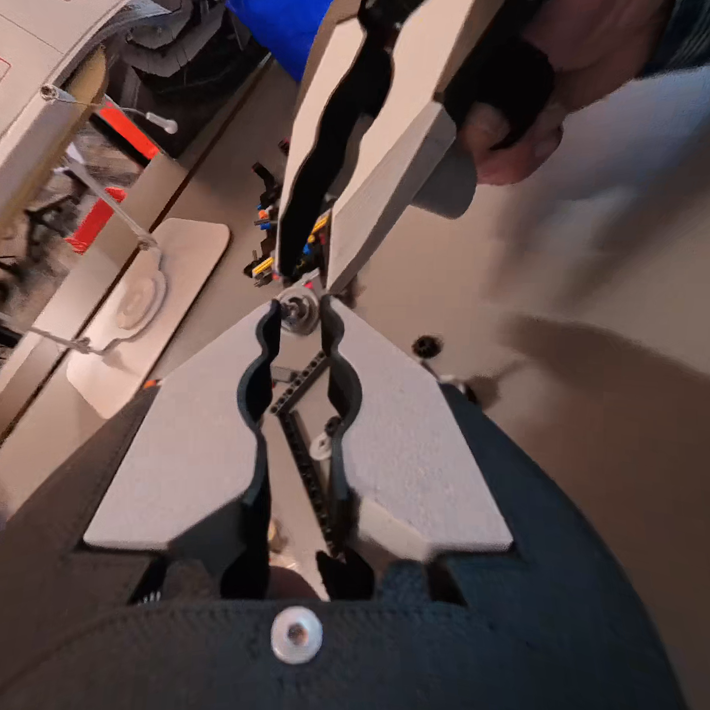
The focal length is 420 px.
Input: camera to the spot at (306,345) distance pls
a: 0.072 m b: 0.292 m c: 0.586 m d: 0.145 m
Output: b
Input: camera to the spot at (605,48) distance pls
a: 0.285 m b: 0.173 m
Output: b
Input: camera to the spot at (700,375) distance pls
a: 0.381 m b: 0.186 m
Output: b
